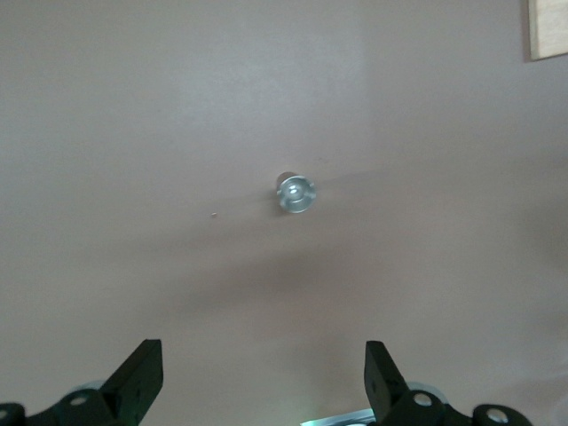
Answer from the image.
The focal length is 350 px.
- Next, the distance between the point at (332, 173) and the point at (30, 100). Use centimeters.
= 46.8
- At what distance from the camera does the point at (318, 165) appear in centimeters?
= 56.5
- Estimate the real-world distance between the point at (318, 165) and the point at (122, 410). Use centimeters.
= 48.5
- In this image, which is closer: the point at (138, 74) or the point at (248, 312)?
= point at (138, 74)
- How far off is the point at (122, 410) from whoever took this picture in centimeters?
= 11.7
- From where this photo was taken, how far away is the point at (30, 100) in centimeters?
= 50.0
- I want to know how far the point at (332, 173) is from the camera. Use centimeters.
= 57.0
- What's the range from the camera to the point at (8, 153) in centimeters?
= 51.1
